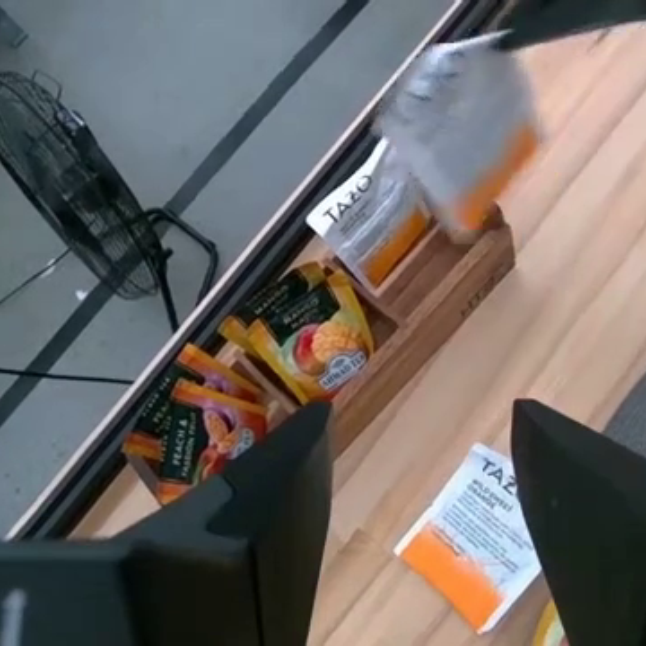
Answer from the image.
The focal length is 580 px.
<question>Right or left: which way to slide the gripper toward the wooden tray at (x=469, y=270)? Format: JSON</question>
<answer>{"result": "right"}</answer>
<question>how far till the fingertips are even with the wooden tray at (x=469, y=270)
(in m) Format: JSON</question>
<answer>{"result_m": 0.220}</answer>
